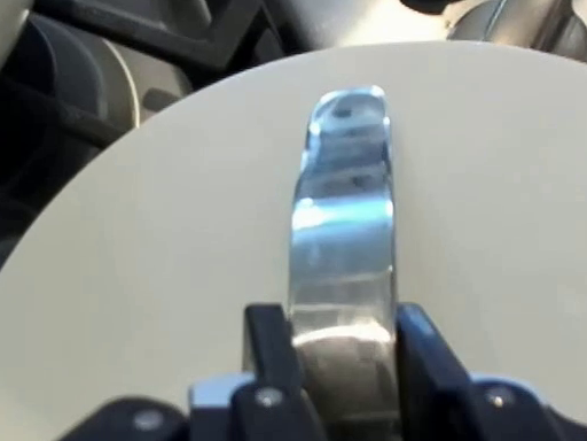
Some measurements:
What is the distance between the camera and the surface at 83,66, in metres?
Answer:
0.311
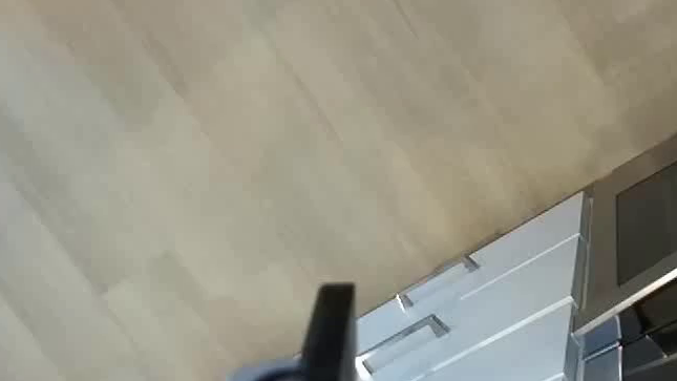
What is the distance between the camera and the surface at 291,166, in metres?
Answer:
1.505
